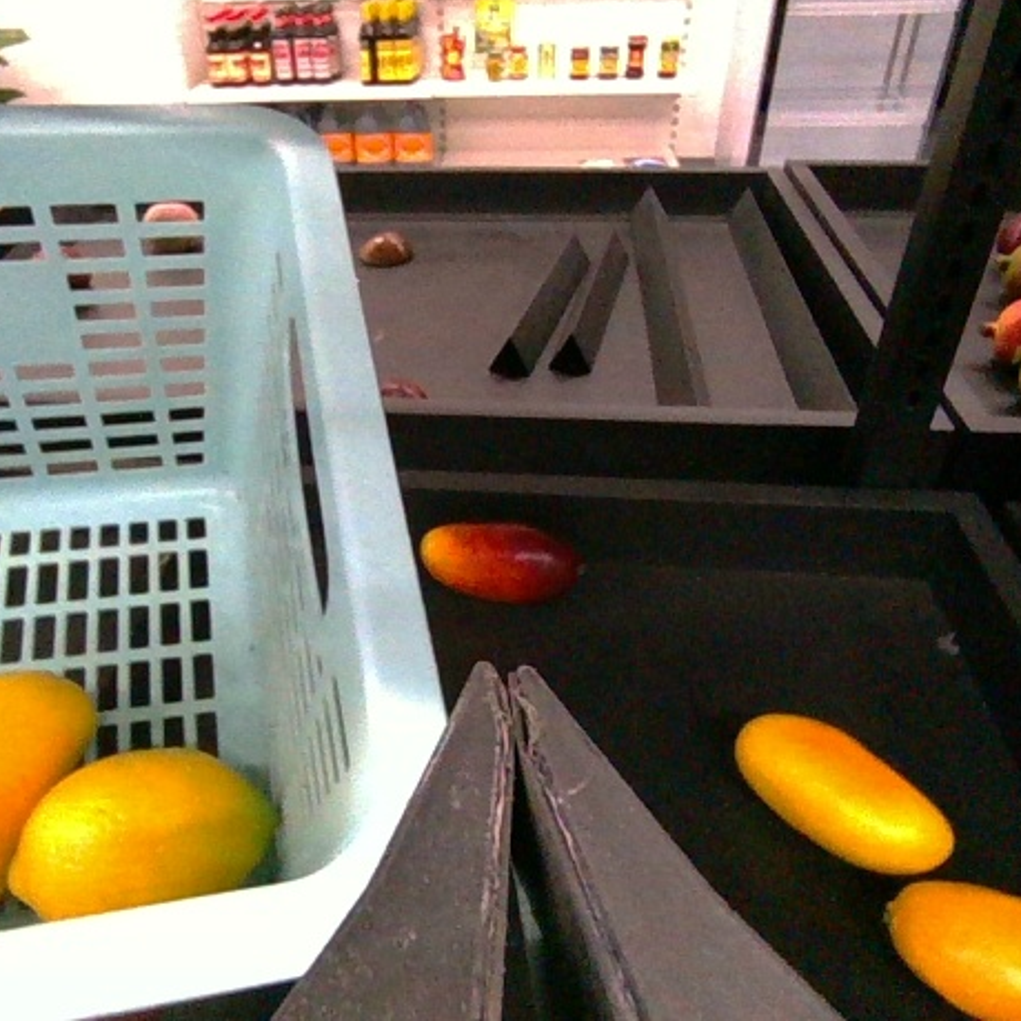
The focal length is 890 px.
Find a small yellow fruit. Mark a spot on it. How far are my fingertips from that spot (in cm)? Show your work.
Where the fingertips would meet: pixel (500, 697), depth ≈ 10.0 cm
Small yellow fruit: pixel (143, 826), depth ≈ 29.0 cm
Forward = object depth - fingertip depth = 29.0 - 10.0 = 19.0 cm
Right of the fingertips ≈ -10.3 cm
Down from the fingertips ≈ 8.6 cm
Total distance = √(forward² + right² + down²) = √(19.0² + (-10.3)² + 8.6²) = 23.3 cm
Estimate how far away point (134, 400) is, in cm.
40.6
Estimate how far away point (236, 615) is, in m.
0.402
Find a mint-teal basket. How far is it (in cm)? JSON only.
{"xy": [9, 420], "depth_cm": 41.1}
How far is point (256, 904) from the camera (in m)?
0.162
